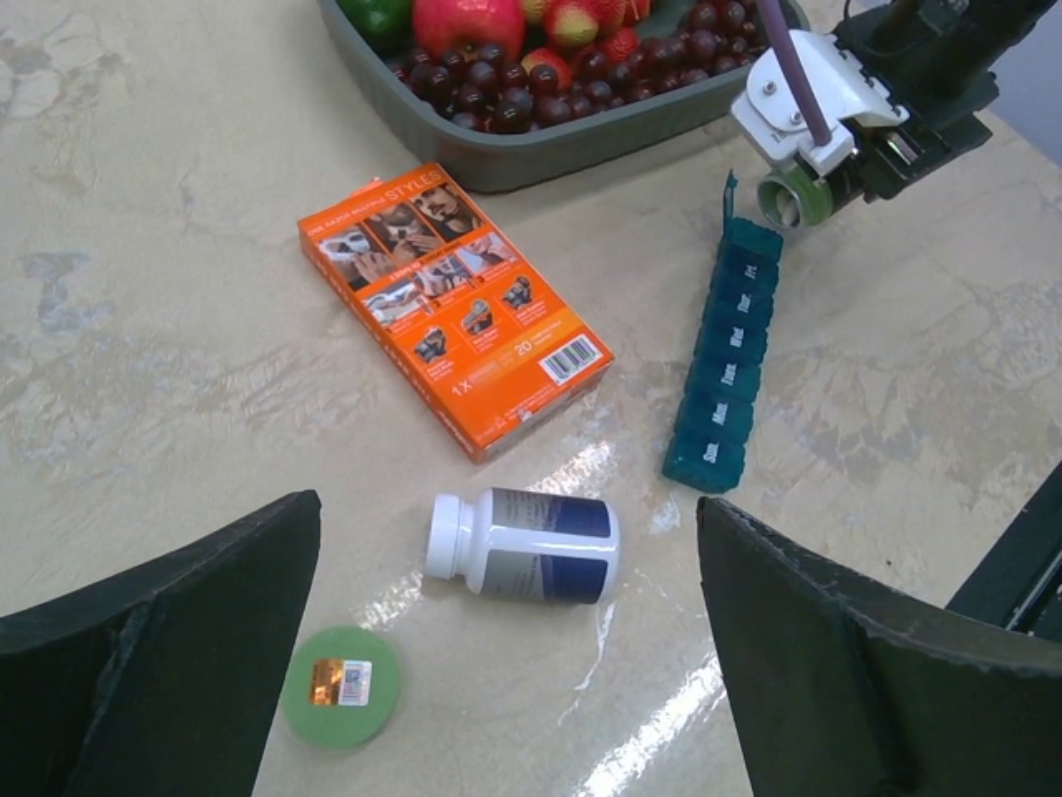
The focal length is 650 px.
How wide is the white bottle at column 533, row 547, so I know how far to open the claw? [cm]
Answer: approx. 4.7 cm
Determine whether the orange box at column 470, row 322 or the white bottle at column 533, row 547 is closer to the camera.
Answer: the white bottle
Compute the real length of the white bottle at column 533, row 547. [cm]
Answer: approx. 8.5 cm
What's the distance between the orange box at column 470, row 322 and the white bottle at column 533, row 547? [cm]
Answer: approx. 13.8 cm
